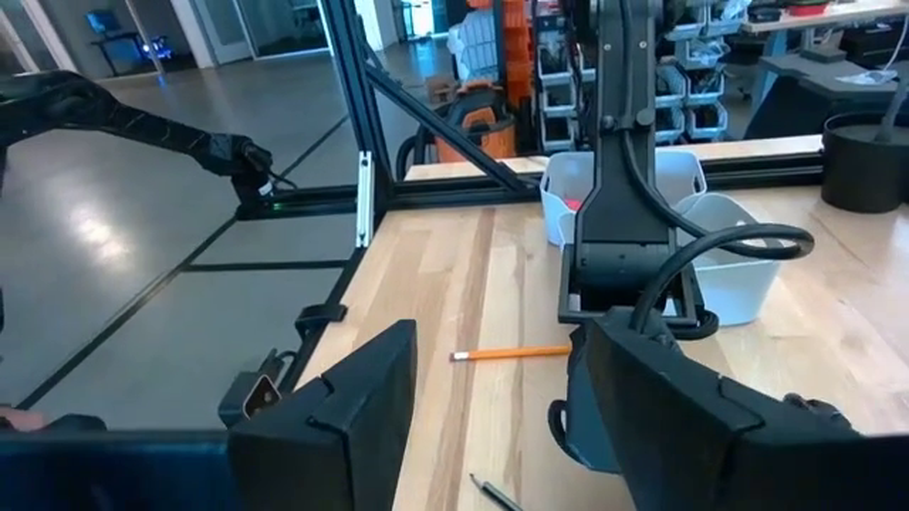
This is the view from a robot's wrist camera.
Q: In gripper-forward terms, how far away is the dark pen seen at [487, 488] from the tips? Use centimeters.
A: About 17.0 cm.
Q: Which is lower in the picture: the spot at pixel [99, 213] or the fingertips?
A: The fingertips.
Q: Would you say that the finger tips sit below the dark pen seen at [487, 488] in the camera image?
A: No.
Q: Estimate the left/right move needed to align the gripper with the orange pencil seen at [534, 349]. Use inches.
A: 2.6 in right.
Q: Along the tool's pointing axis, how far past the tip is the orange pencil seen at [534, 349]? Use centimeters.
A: About 30.4 cm.
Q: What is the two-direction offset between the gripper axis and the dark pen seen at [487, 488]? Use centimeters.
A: 1.3 cm right and 23.2 cm down.
